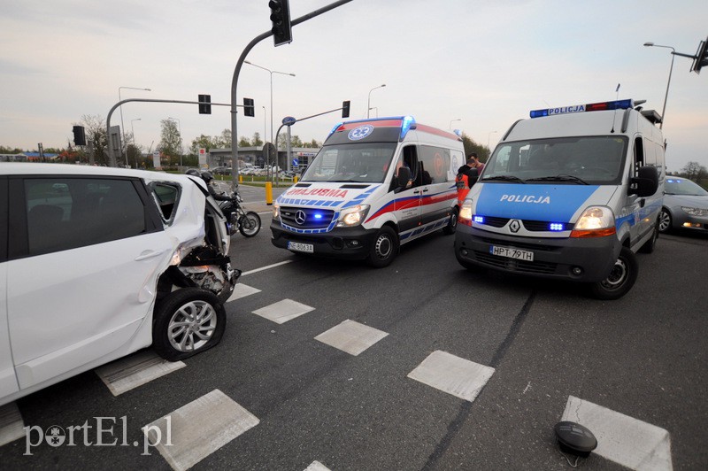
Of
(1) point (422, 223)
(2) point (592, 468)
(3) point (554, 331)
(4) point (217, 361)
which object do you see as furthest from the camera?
(1) point (422, 223)

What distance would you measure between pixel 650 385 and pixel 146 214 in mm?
4324

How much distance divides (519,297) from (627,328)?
120cm

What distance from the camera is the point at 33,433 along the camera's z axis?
94.6 inches

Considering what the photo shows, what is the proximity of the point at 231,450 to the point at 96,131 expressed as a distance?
38.2 metres

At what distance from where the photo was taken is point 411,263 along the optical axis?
657 cm

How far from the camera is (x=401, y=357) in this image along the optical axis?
3.38 meters

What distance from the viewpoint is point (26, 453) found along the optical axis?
2244 millimetres

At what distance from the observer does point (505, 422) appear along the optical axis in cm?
252

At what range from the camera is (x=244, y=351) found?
347 centimetres

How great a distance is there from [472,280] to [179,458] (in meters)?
4.45

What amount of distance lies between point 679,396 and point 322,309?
334 cm

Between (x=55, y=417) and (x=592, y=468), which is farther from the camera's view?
(x=55, y=417)

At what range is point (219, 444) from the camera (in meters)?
2.31

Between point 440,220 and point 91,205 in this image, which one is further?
point 440,220

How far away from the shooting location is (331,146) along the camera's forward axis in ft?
23.4

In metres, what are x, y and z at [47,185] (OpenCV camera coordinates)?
(-2.09, -0.34, 2.52)

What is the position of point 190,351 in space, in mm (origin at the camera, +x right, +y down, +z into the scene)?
(-1475, 1043, 3338)

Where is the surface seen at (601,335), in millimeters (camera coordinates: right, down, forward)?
(2546, 1034, 3805)

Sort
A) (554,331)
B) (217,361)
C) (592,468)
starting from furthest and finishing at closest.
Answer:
(554,331) → (217,361) → (592,468)

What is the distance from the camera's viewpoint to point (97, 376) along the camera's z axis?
3.01 m

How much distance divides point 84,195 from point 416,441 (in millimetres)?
2884
